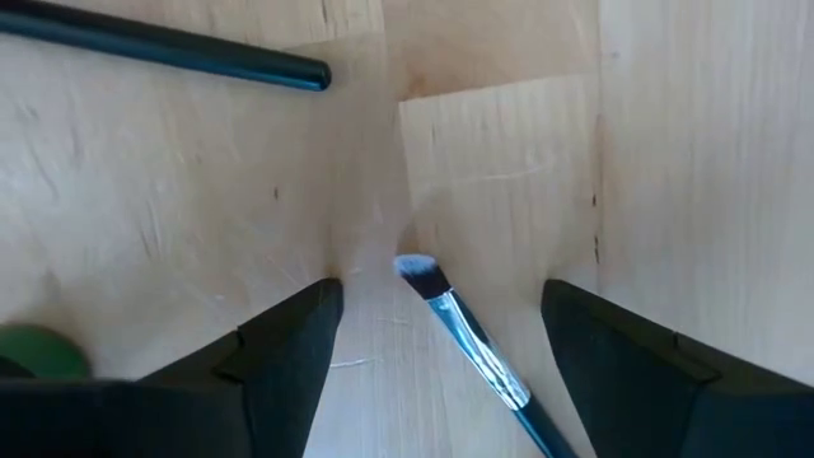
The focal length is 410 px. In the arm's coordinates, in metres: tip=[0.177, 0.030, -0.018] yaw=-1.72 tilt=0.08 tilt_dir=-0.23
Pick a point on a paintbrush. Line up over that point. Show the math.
Paintbrush: pixel (420, 271)
Spot straight below the gripper: (445, 295)
Gap right in the image ~ -0.007 m
Gap up in the image ~ 0.008 m
Image right, in the arm's axes = (cos(yaw), sin(yaw)) = (cos(-1.72), sin(-1.72)) = (-0.149, -0.989)
Image up, in the arm's axes = (-sin(yaw), cos(yaw)) = (0.989, -0.149)
Move = gap right * image right + gap up * image up = -0.007 * (-0.149, -0.989) + 0.008 * (0.989, -0.149) = (0.009, 0.006) m
Target = tip + move = (0.177, 0.030) + (0.009, 0.006) = (0.186, 0.036) m
Distance to move = sqrt(0.009**2 + 0.006**2) = 0.011 m
Lined up before moving (within 0.02 m)? 0.011 < 0.02, so yes
